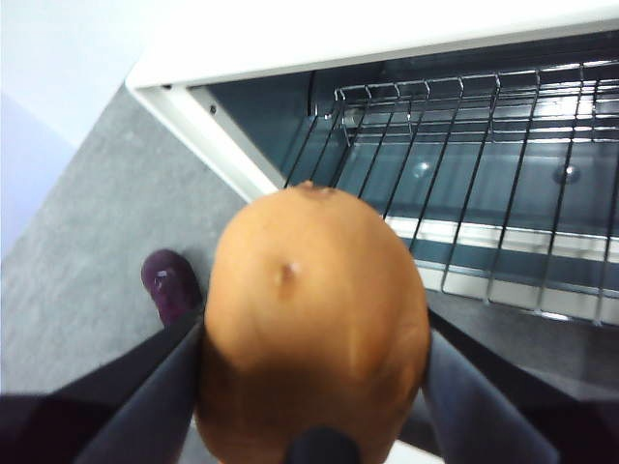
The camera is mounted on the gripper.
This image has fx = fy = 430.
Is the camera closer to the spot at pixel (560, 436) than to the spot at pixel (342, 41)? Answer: yes
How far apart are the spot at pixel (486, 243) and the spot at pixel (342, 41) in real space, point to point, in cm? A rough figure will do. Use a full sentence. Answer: The estimated distance from the spot at pixel (342, 41) to the spot at pixel (486, 243) is 16 cm.
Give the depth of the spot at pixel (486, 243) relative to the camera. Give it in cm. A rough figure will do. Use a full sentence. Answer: The z-distance from the camera to the spot at pixel (486, 243) is 27 cm.
